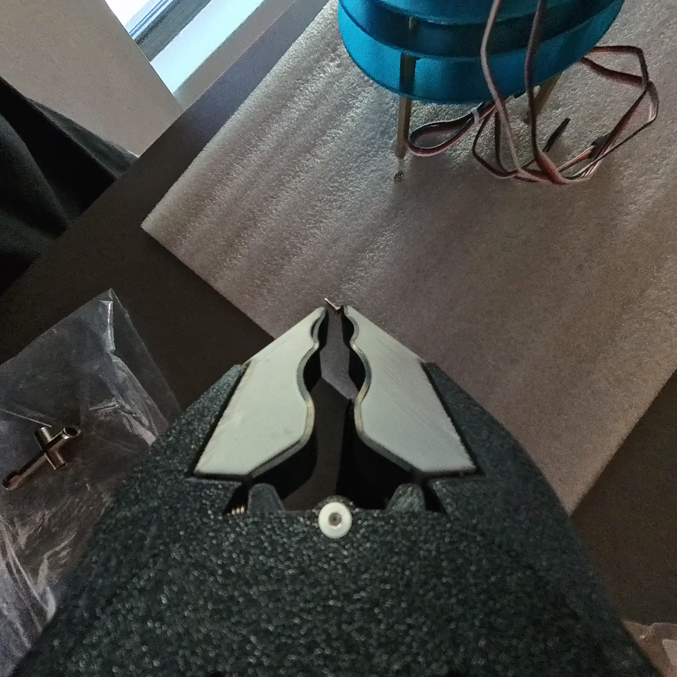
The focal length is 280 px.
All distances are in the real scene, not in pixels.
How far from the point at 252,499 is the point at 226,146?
0.21 metres

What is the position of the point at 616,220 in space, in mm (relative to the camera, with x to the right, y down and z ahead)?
(139, -59, 142)

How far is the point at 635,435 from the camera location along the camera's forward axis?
0.13m

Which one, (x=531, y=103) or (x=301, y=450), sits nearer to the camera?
(x=301, y=450)

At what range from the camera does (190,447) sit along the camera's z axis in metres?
0.07

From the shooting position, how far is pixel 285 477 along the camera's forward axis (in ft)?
0.23

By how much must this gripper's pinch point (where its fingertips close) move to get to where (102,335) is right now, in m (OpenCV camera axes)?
(-0.143, 0.013, 0.021)

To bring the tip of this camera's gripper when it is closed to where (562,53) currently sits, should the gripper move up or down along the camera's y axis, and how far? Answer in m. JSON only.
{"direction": "up", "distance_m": 0.091}

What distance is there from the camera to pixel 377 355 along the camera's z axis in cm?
10.0

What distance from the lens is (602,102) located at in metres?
0.15

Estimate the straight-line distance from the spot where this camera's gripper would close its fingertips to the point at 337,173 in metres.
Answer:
0.09

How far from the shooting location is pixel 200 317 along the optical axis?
170 millimetres

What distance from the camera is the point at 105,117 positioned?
106.3cm

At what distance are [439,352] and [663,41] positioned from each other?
20.8 cm

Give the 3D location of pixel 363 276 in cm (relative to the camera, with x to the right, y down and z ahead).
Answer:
(1.4, -3.5, 15.7)

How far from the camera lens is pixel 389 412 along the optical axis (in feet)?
0.26

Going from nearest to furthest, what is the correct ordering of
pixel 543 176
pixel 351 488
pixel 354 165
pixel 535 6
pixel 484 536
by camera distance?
pixel 484 536, pixel 535 6, pixel 543 176, pixel 351 488, pixel 354 165

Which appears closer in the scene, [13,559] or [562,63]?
[562,63]

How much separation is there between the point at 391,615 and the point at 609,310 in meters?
0.16

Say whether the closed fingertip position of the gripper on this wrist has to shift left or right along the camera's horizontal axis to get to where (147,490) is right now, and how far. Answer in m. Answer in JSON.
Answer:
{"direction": "left", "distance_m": 0.040}

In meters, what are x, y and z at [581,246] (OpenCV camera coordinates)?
(0.122, -0.046, 0.142)

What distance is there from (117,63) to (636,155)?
60.54 inches

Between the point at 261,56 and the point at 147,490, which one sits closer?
the point at 147,490

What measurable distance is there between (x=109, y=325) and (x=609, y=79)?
31.5cm

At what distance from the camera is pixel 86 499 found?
16.1cm

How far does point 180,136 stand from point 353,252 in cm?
15.4

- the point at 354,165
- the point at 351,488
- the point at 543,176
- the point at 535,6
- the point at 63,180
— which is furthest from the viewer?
the point at 63,180
